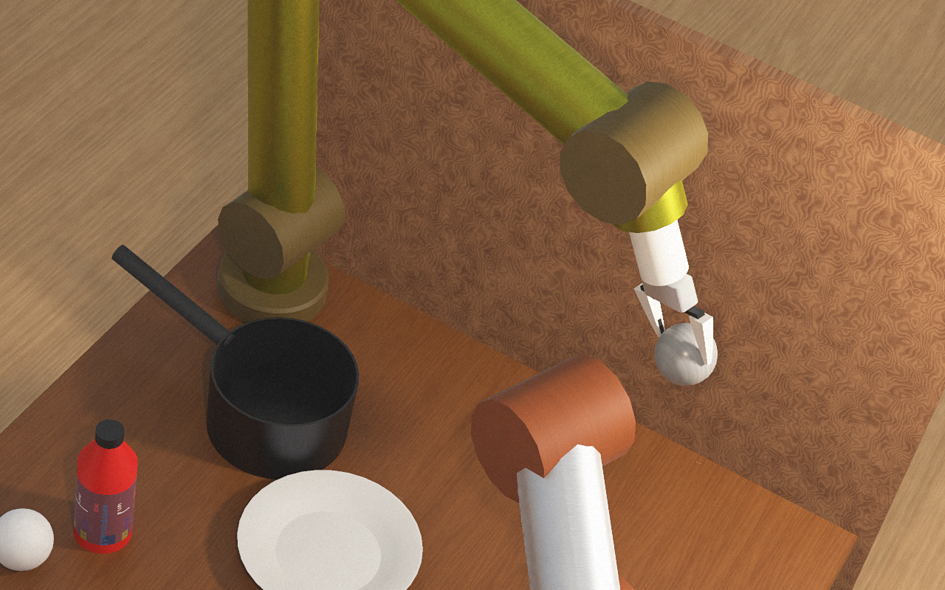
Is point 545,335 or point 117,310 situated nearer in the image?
point 545,335

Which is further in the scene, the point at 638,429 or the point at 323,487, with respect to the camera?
the point at 638,429

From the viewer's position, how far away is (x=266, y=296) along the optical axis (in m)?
2.67

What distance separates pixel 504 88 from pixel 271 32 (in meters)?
0.34

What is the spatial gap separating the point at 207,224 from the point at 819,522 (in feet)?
4.85

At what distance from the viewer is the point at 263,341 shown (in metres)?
2.58

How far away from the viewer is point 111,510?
2.35m

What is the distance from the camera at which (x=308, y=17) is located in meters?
2.42

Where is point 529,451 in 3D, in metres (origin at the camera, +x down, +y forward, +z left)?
(0.144, 2.016, -0.053)

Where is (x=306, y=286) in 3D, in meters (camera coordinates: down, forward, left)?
(-0.010, 2.690, 0.203)

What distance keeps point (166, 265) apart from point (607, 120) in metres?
1.64

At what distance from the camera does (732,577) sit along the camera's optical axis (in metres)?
2.52

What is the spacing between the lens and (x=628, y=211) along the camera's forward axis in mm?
2151

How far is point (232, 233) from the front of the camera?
2616 mm

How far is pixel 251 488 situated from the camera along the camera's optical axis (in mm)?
2495

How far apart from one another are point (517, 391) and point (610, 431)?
0.10 metres

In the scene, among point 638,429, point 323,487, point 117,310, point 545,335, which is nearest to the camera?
point 323,487

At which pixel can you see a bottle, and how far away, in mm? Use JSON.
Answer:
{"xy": [105, 490], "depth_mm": 2321}

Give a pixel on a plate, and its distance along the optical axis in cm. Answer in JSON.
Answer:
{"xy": [328, 535], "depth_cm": 246.0}
